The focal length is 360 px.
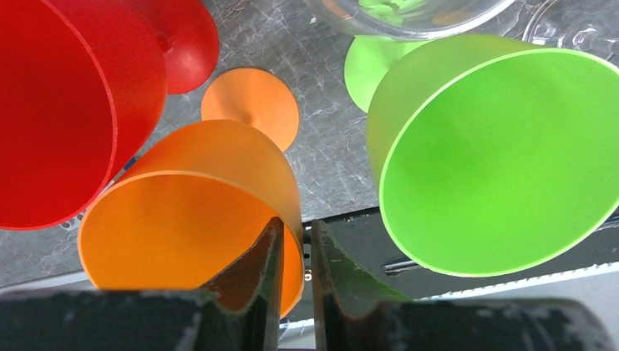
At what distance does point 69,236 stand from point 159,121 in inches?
6.10

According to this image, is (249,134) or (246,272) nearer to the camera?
(246,272)

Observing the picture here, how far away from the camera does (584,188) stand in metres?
0.13

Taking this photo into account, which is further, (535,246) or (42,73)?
(42,73)

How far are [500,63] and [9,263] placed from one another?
440 millimetres

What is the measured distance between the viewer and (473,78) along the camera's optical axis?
18.3 cm

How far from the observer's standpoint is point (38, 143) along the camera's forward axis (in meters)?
0.15

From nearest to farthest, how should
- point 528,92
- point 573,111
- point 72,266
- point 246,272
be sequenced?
point 246,272, point 573,111, point 528,92, point 72,266

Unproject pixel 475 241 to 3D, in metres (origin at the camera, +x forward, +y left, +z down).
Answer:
(0.146, -0.067, 0.027)

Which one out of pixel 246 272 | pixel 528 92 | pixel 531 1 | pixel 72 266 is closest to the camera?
pixel 246 272

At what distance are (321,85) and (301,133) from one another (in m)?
0.04

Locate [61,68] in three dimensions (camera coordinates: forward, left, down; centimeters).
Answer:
(16.1, 11.2, -4.9)

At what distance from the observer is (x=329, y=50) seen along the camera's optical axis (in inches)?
10.09

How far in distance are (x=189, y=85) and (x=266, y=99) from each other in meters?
0.06

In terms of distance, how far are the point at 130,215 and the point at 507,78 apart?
0.579 ft

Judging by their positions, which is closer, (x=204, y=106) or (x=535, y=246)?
(x=535, y=246)

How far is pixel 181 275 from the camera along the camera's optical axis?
0.17m

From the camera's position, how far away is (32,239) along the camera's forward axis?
0.33 meters

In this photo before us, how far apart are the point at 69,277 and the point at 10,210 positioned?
0.27 m

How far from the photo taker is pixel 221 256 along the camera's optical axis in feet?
0.60

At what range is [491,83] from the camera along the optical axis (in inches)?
6.81

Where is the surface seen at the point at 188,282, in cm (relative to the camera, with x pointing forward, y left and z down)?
(16.7, 5.7, 5.0)

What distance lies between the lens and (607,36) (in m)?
0.26
